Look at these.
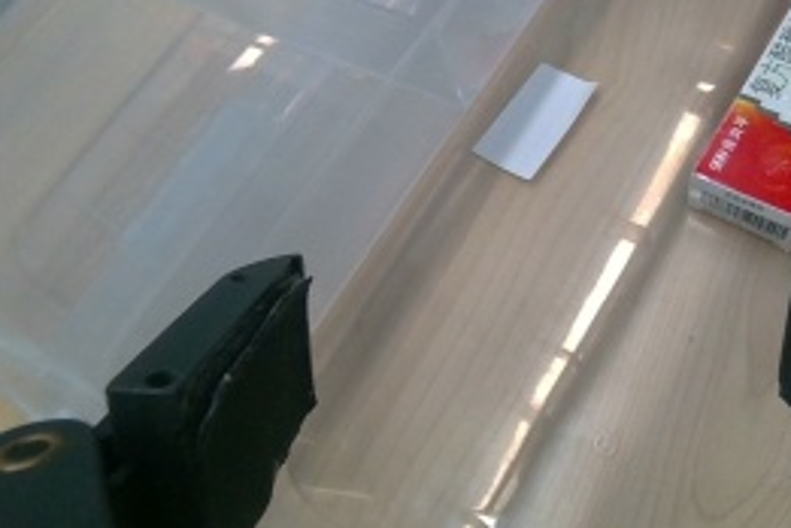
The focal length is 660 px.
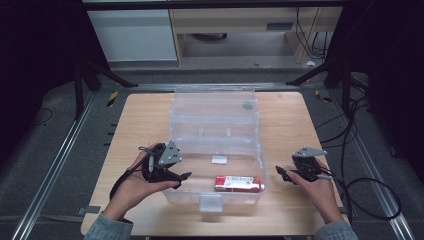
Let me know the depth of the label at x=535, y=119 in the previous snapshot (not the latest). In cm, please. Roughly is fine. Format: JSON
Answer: {"value_cm": 28}
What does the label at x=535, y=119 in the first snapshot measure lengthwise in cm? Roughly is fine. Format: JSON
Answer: {"value_cm": 5}
